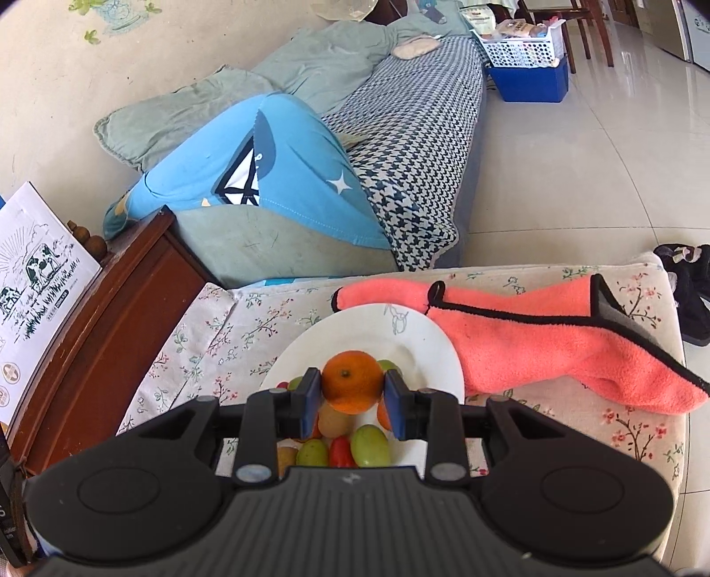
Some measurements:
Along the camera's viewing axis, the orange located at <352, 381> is 132 mm out.
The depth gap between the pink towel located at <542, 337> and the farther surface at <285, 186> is 155 mm.
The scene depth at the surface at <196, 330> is 467 mm.
